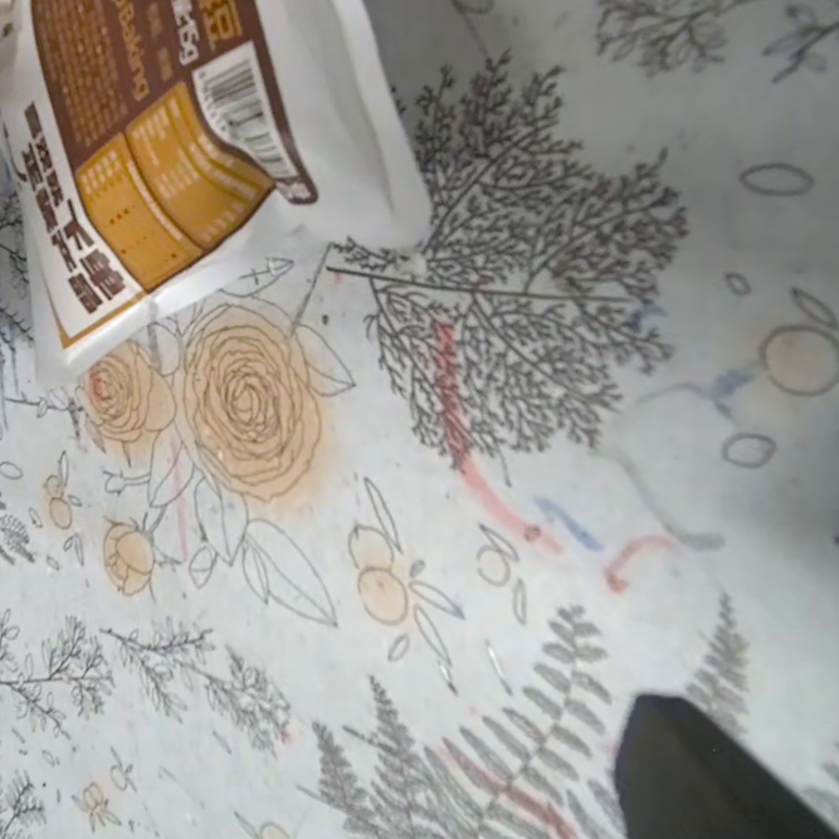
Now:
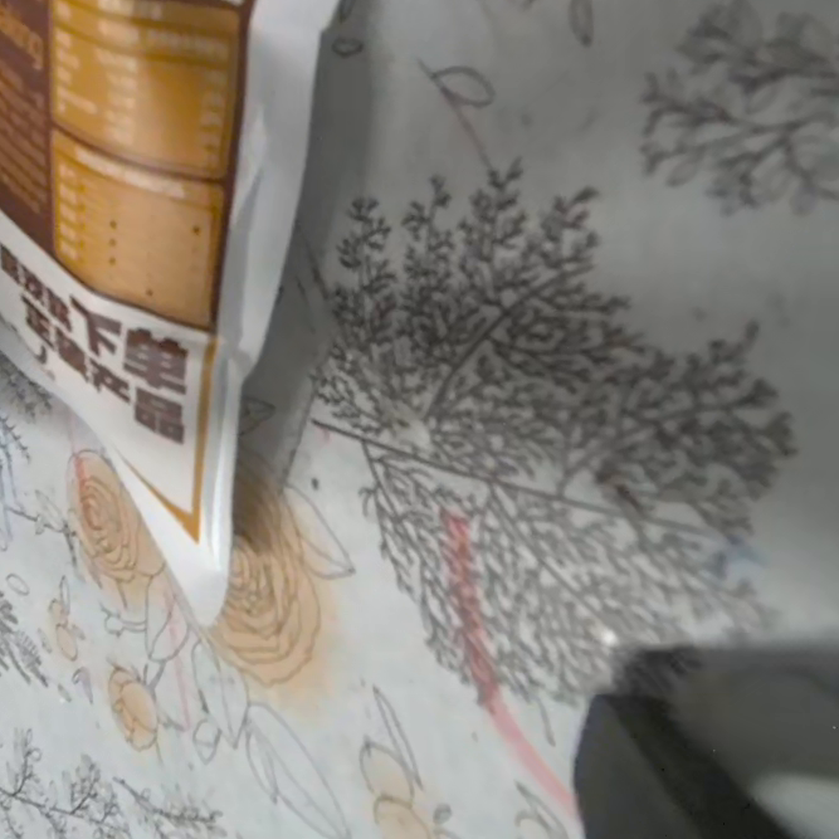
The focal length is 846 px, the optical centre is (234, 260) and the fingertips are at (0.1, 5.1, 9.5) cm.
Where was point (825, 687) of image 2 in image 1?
[702, 392]
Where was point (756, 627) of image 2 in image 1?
[659, 360]
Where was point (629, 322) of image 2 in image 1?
[581, 158]
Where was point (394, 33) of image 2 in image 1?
out of view
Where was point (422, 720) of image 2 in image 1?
[405, 494]
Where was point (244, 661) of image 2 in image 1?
[246, 485]
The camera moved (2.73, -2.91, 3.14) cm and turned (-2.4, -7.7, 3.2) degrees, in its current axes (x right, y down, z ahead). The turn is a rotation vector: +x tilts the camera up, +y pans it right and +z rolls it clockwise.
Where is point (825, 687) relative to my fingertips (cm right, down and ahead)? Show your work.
Same point in image 1: (702, 392)
Lens distortion: small
Corrected for the turn = (702, 392) rotated by (2.4, 7.7, -3.2) degrees = (867, 334)
Parallax in y = 334 - 687 = -353 px
Pixels from centre = 334 - 260 = 74 px
Depth = (focal length × move down - pixels from centre × move ahead) / parallax = (846 × (-2.91) - 74 × 3.14) / (-353) = (-2461.86 - 232.36) / (-353) = -2694.22 / (-353) = 7.6 cm
Right of the camera ≈ 5.3 cm
Down from the camera ≈ 3.6 cm
From the fingertips = (right, down, depth) - fingertips = (5.3, 3.6, 7.6) - (0.1, 5.1, 9.5) = (5.2, -1.5, -1.9) cm
If I closed now, would that point be between the fingertips? no
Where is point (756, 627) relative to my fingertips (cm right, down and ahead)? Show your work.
Same point in image 1: (659, 360)
Lens distortion: small
Corrected for the turn = (659, 360) rotated by (2.4, 7.7, -3.2) degrees = (815, 302)
Parallax in y = 302 - 627 = -325 px
Pixels from centre = 302 - 260 = 42 px
Depth = (focal length × move down - pixels from centre × move ahead) / parallax = (846 × (-2.91) - 42 × 3.14) / (-325) = (-2461.86 - 131.88) / (-325) = -2593.74 / (-325) = 8.0 cm
Right of the camera ≈ 4.9 cm
Down from the camera ≈ 3.2 cm
From the fingertips = (right, down, depth) - fingertips = (4.9, 3.2, 8.0) - (0.1, 5.1, 9.5) = (4.8, -1.9, -1.5) cm
If I closed now, would that point be between the fingertips? no
